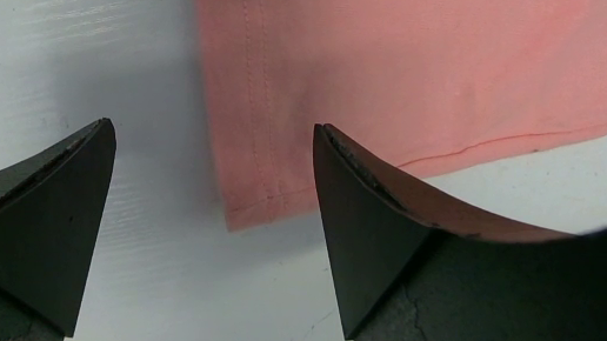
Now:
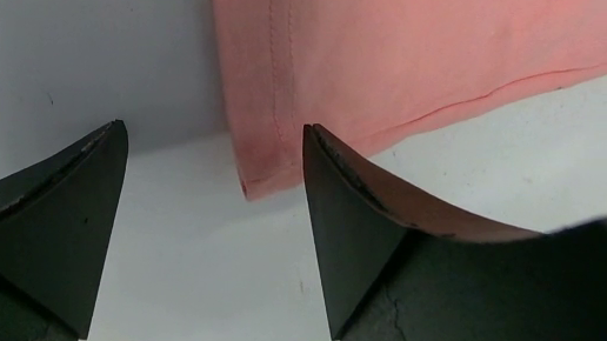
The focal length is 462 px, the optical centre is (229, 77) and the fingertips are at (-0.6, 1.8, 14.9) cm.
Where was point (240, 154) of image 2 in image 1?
[223, 185]
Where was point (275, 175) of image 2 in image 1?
[254, 206]
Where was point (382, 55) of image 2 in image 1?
[352, 106]
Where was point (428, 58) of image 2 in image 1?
[396, 112]
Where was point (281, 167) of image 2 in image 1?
[260, 199]
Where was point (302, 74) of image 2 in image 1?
[278, 117]
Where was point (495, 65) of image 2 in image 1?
[464, 123]
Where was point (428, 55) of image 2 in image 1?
[396, 109]
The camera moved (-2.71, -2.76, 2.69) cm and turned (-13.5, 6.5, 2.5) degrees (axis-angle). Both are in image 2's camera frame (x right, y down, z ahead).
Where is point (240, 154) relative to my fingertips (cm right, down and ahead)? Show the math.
Match in image 1: (223, 185)
Lens distortion: small
With the camera's turn undone = (223, 185) rotated by (13.5, -6.5, -2.5) degrees = (173, 76)
Parallax in y = 76 - 154 = -78 px
Pixels from centre = 76 - 77 = -1 px
Depth = (focal length × move down - pixels from centre × move ahead) / parallax = (462 × (-2.76) - (-1) × 2.69) / (-78) = (-1275.12 - (-2.69)) / (-78) = -1272.43 / (-78) = 16.3 cm
Right of the camera = (x - centre x) × depth / focal length = (240 - 229) × 16.3 / 462 = 0.4 cm
Down from the camera = (y - centre y) × depth / focal length = (154 - 77) × 16.3 / 462 = 2.7 cm
From the fingertips = (right, down, depth) - fingertips = (0.4, 2.7, 16.3) - (-0.6, 1.8, 14.9) = (1.0, 0.9, 1.4) cm
If I closed now, would that point be between the fingertips? maybe
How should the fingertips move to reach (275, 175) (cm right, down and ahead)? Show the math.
Match in image 1: (254, 206)
Lens distortion: small
With the camera's turn undone = (254, 206) rotated by (13.5, -6.5, -2.5) degrees = (204, 94)
Parallax in y = 94 - 175 = -81 px
Pixels from centre = 94 - 77 = 17 px
Depth = (focal length × move down - pixels from centre × move ahead) / parallax = (462 × (-2.76) - 17 × 2.69) / (-81) = (-1275.12 - 45.73) / (-81) = -1320.85 / (-81) = 16.3 cm
Right of the camera = (x - centre x) × depth / focal length = (275 - 229) × 16.3 / 462 = 1.6 cm
Down from the camera = (y - centre y) × depth / focal length = (175 - 77) × 16.3 / 462 = 3.5 cm
From the fingertips = (right, down, depth) - fingertips = (1.6, 3.5, 16.3) - (-0.6, 1.8, 14.9) = (2.2, 1.7, 1.4) cm
If I closed now, would that point be between the fingertips? no
